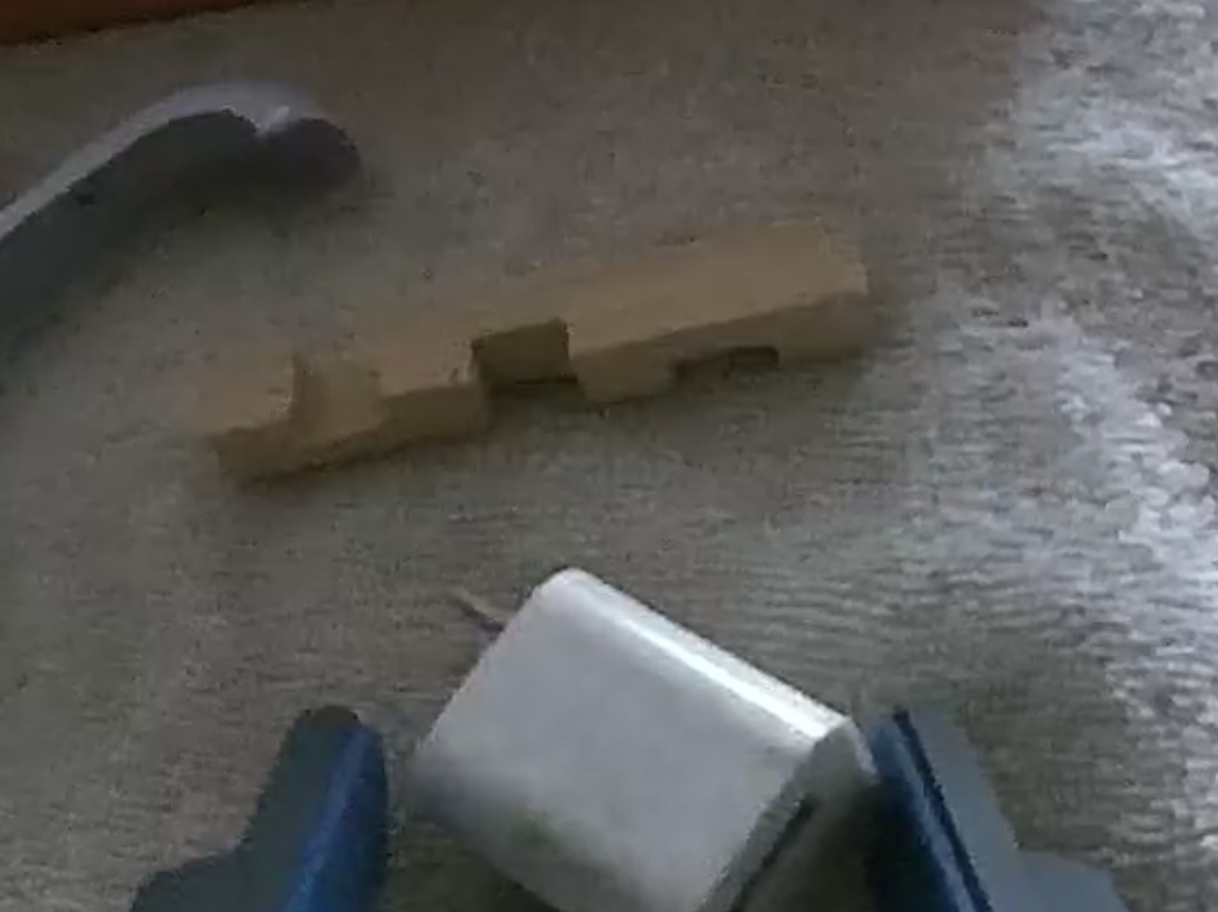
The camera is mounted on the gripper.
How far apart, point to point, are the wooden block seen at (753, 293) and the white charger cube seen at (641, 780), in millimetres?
61 mm
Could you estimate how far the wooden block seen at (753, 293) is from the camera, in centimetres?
14.7 cm
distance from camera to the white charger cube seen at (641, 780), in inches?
4.1 in
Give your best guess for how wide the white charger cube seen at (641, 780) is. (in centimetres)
3.2 cm
